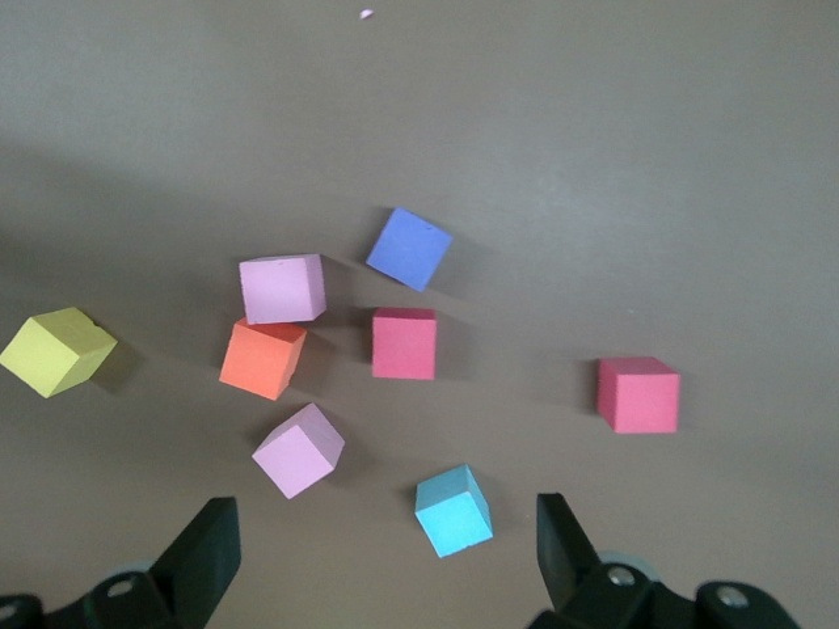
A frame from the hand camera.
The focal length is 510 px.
**If y grows downward from the top of the photo, does the purple block at <283, 291> have a smaller y than the pink block at <636, 387>?**
yes

**To widen the gap between the pink block at <636, 387> and the pink foam cube at <302, 451>, which way in the picture should the pink block at <636, 387> be slid, right or left?**
right

**Scanning this photo from top to bottom, which do you reach first, the pink foam cube at <302, 451> or the purple block at <283, 291>?**
the purple block

